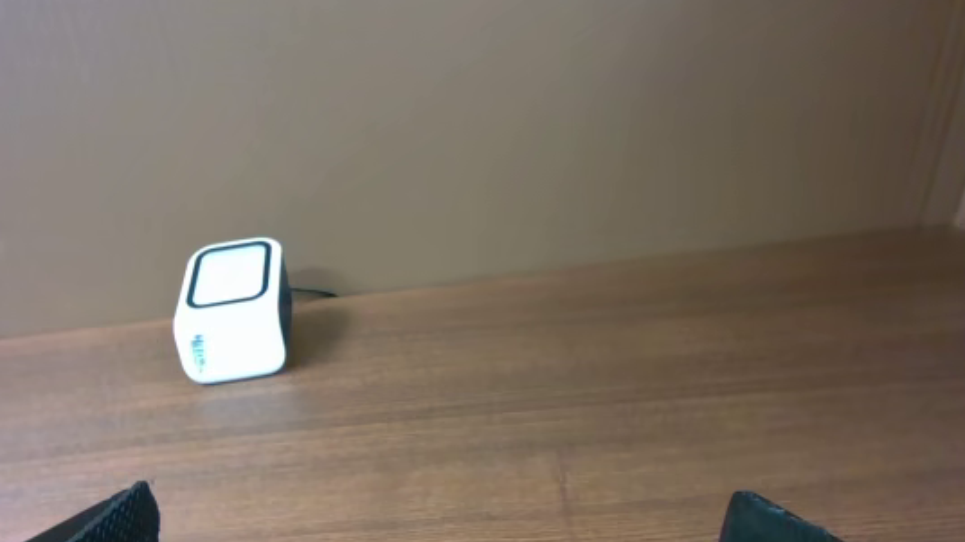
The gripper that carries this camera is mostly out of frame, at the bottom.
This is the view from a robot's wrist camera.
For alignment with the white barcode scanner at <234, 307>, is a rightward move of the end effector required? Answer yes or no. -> No.
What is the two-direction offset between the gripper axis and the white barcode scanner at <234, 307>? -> Left 17.4 centimeters, down 13.4 centimeters.
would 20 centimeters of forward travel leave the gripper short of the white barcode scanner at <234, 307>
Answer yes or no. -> Yes.
